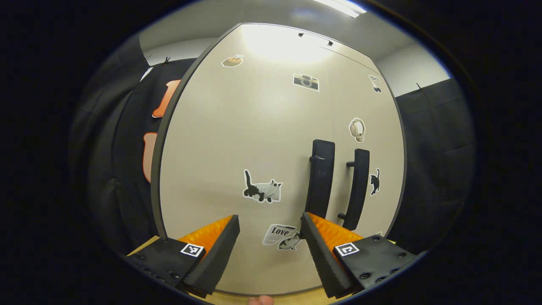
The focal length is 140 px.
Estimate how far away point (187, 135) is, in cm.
17.1
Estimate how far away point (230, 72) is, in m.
0.19
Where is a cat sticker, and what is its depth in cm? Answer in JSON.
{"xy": [262, 192], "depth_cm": 18.1}
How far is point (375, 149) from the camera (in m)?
0.22
